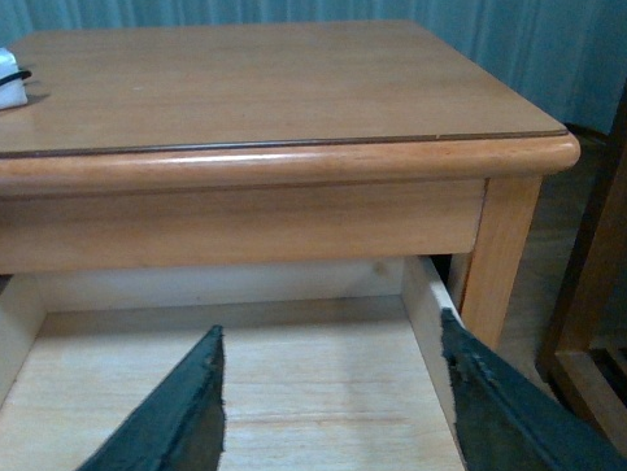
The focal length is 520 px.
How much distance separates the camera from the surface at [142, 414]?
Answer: It's roughly 7.3 centimetres from the lens.
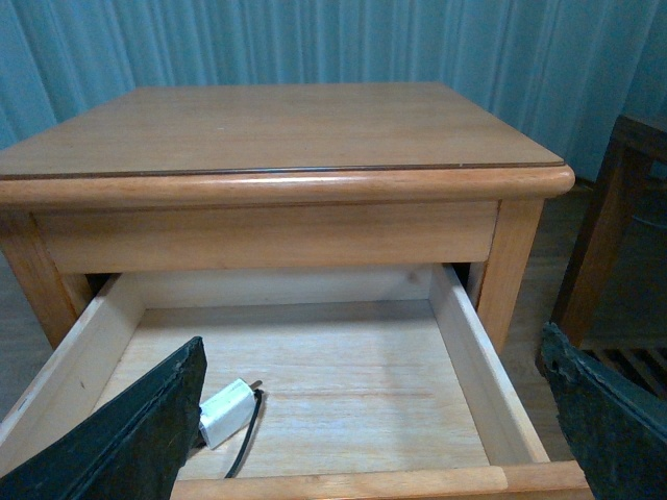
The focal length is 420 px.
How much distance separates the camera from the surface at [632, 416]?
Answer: It's roughly 7.3 centimetres from the lens.
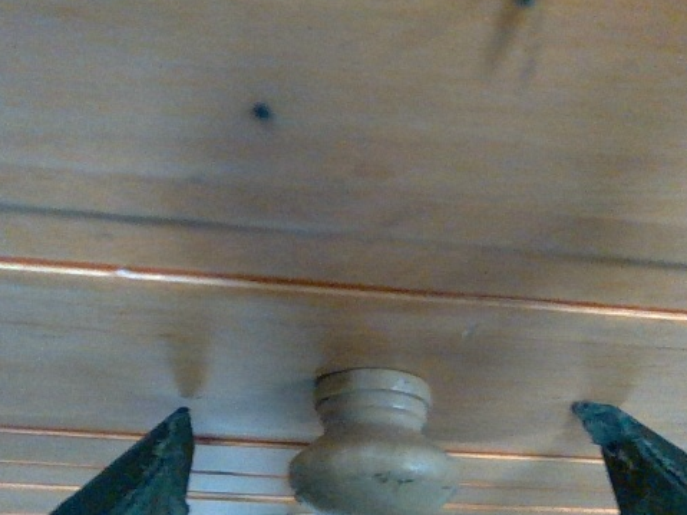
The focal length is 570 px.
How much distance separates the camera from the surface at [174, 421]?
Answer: It's roughly 8.7 centimetres from the lens.
